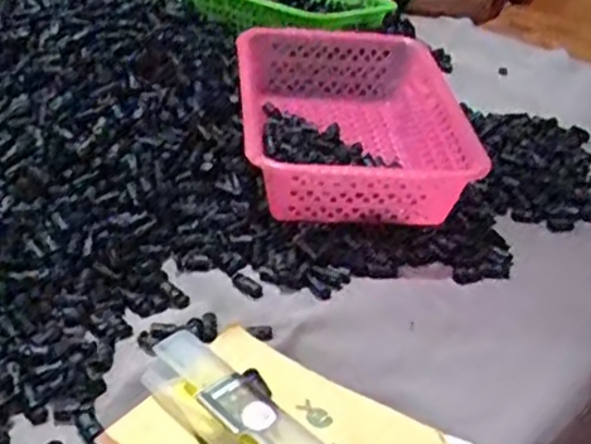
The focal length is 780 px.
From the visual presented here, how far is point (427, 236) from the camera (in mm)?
713

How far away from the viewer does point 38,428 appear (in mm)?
515

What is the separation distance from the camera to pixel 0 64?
0.801 meters

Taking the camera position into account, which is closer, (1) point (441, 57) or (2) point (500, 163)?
(2) point (500, 163)

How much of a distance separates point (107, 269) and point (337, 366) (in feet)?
0.690

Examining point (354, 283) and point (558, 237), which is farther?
point (558, 237)

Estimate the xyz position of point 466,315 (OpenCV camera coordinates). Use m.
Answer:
(0.154, 0.084, 0.697)

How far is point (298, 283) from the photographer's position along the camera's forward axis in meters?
0.648

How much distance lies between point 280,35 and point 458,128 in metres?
0.248

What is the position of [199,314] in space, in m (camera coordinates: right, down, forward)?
(-0.078, 0.075, 0.632)

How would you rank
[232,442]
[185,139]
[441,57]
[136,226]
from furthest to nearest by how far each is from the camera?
[441,57] > [185,139] > [136,226] > [232,442]

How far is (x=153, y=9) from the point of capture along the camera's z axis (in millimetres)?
861

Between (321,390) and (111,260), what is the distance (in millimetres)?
216

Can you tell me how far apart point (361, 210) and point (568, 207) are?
25.1 cm

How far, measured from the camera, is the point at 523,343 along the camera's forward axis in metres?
0.739

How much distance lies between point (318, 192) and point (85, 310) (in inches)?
8.60

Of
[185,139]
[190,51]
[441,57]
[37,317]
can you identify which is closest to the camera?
[37,317]

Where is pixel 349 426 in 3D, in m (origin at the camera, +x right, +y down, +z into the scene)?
(0.037, 0.140, 0.528)

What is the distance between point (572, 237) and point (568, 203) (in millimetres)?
36

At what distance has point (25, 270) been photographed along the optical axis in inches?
24.08

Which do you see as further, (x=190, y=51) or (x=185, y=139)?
(x=190, y=51)

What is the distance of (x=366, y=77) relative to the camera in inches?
35.32

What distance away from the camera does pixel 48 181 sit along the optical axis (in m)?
0.687
